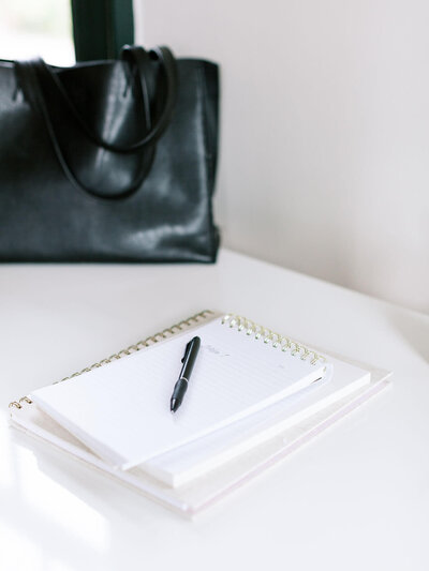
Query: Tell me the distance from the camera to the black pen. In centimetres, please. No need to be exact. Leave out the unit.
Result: 83
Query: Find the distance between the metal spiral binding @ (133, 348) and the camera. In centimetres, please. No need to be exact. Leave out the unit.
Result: 92
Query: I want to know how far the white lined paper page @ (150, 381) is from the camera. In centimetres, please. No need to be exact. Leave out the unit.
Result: 83
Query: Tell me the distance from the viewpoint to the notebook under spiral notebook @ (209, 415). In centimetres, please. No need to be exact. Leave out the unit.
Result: 79
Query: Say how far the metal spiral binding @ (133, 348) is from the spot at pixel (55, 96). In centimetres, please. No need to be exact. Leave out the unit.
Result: 34
